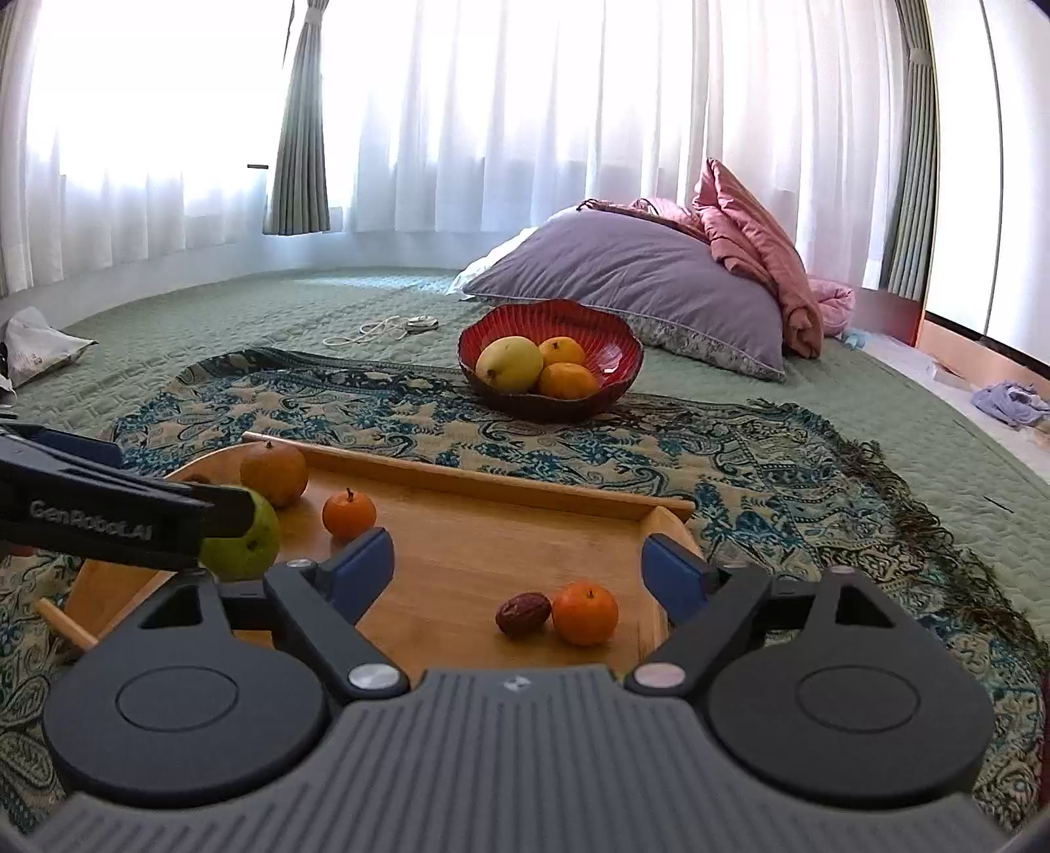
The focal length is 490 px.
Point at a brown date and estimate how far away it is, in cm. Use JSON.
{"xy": [524, 614], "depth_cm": 23.8}
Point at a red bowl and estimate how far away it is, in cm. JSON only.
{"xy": [617, 355], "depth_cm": 57.7}
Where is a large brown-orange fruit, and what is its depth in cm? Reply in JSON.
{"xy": [274, 474], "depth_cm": 30.3}
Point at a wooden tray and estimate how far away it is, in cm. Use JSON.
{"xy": [473, 479], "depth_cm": 35.5}
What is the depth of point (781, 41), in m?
1.09
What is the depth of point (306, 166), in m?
1.44
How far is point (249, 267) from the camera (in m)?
1.53
